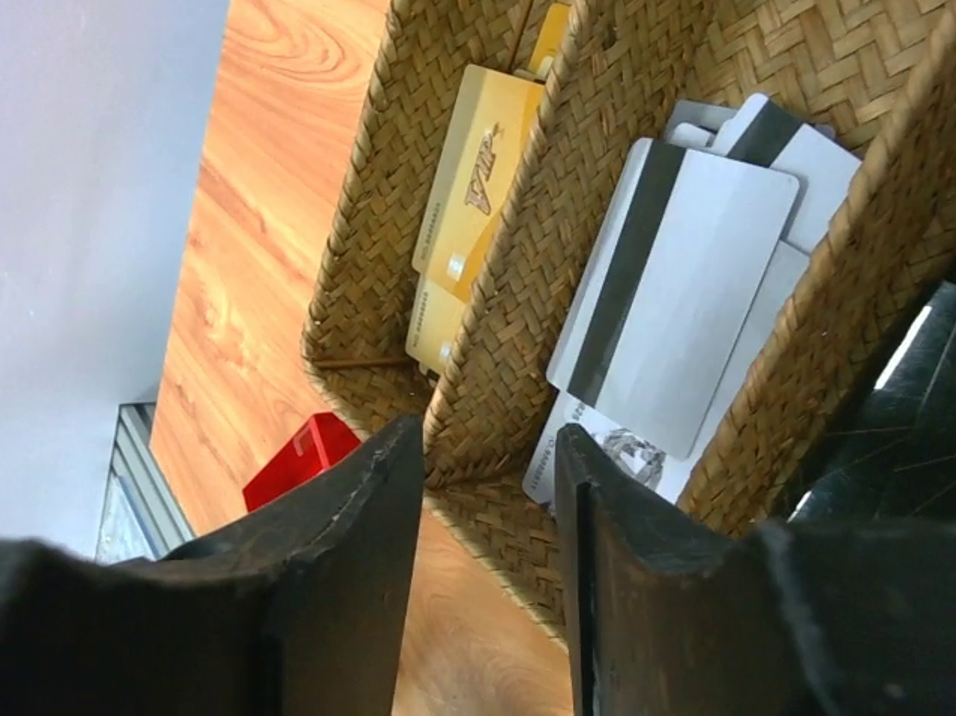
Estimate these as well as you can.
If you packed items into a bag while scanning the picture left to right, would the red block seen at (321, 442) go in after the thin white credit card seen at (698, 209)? no
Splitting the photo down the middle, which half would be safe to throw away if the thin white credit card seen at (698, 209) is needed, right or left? left
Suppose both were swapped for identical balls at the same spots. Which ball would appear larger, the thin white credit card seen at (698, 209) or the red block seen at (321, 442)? the thin white credit card
